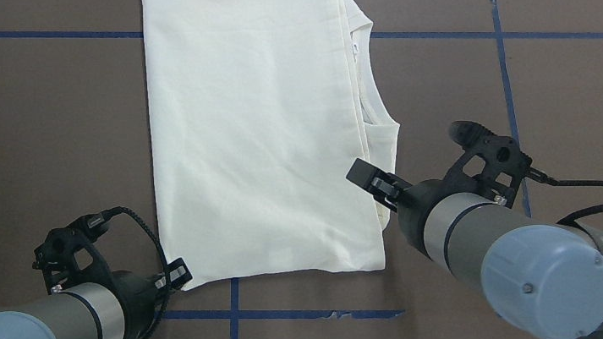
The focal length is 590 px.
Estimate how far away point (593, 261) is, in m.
0.41
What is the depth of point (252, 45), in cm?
88.3
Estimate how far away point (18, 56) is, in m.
0.89
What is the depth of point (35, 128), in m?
0.84
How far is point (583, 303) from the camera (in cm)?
40.8
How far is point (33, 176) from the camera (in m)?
0.82
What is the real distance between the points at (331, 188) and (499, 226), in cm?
36.0
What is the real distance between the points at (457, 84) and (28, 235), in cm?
64.1
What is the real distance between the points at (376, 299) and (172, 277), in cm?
28.5
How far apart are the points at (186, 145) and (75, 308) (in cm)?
33.9
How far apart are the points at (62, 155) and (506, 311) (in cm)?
60.5
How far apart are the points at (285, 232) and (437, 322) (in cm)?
22.5
